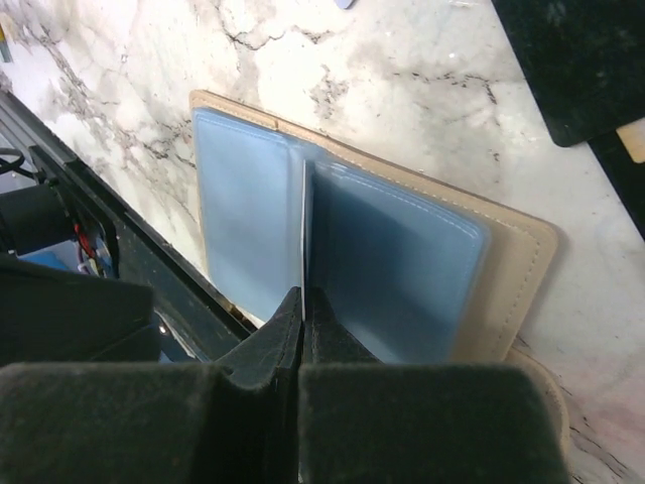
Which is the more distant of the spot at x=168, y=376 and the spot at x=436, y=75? The spot at x=436, y=75
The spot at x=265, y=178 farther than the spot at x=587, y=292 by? 57 millimetres
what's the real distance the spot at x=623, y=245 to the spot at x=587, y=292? 15 millimetres
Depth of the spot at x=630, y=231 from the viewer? 85 millimetres
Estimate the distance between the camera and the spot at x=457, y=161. 107 millimetres
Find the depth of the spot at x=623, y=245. 87 millimetres
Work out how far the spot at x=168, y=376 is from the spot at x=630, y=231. 96 millimetres
